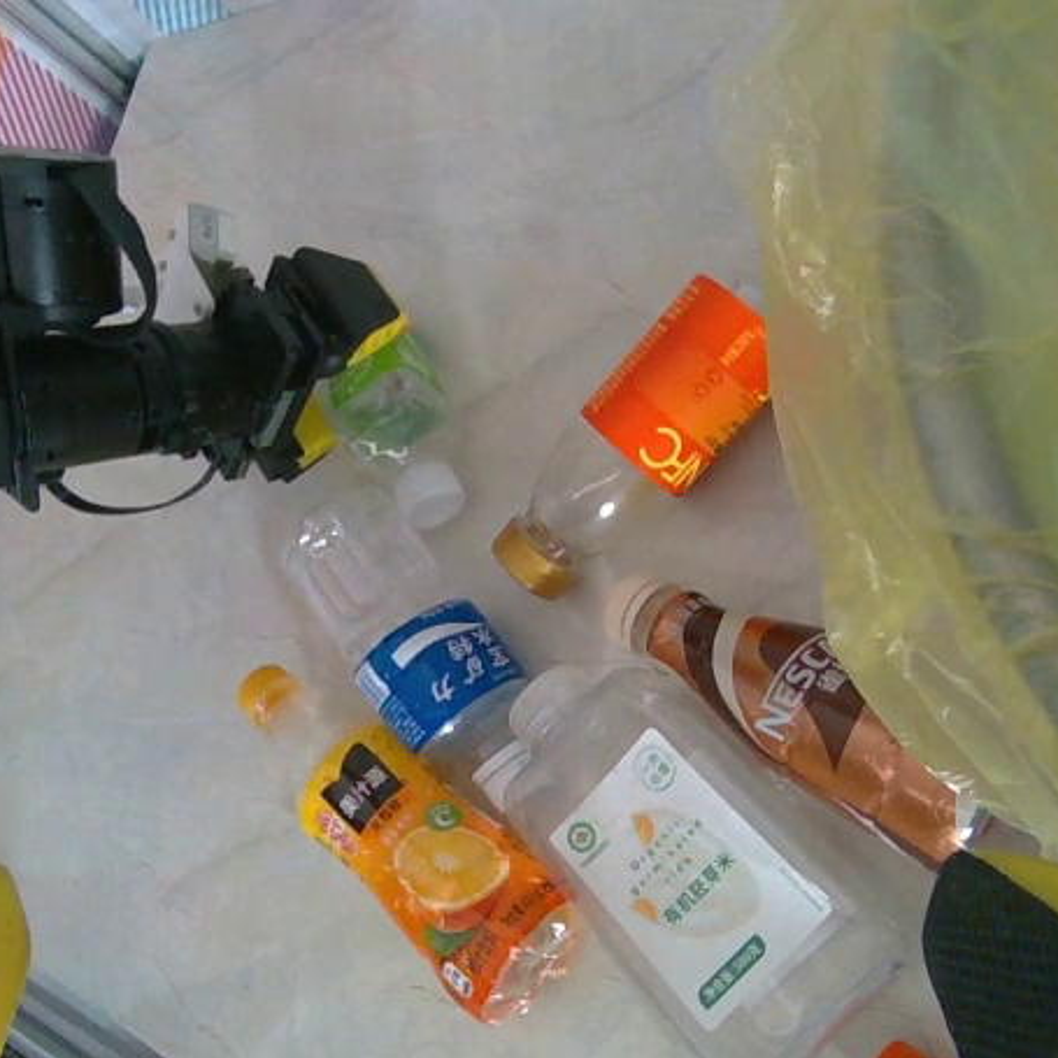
Suppose someone at the camera is told the bottle at pixel [687, 389] is rightward of the white cap at pixel [429, 489]. Were they told the truth?
A. yes
B. no
=> A. yes
A person stands opposite the camera, facing it. Is 'reach left from the white cap at pixel [429, 489]' the right advice for getting the bottle at pixel [687, 389]?
A. yes
B. no
=> A. yes
After rotating the image 180 degrees, would the white-and-green label at pixel [708, 901] be shown higher than the white cap at pixel [429, 489]?
A. no
B. yes
=> B. yes
Using a heat-style depth colormap where near is light and far is dark, would the white cap at pixel [429, 489] or the white-and-green label at pixel [708, 901] be the lighter patch? Choose the white cap at pixel [429, 489] or the white-and-green label at pixel [708, 901].
A. the white-and-green label
B. the white cap
=> A. the white-and-green label
If depth is the z coordinate along the optical axis, pointing away from the lens, is the depth of the white-and-green label at pixel [708, 901] lower than that of the white cap at pixel [429, 489]?
A. yes
B. no
=> A. yes
